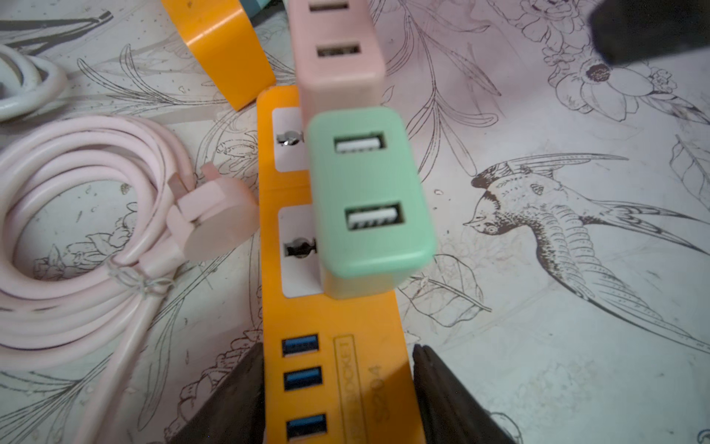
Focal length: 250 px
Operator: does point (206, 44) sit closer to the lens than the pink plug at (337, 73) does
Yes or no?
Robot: no
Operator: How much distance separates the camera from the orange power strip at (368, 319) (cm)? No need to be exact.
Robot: 8
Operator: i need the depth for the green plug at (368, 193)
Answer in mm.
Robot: 55
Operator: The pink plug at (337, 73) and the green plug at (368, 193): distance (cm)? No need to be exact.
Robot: 3
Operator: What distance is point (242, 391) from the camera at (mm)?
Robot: 69
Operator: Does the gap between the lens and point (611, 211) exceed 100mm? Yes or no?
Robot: yes
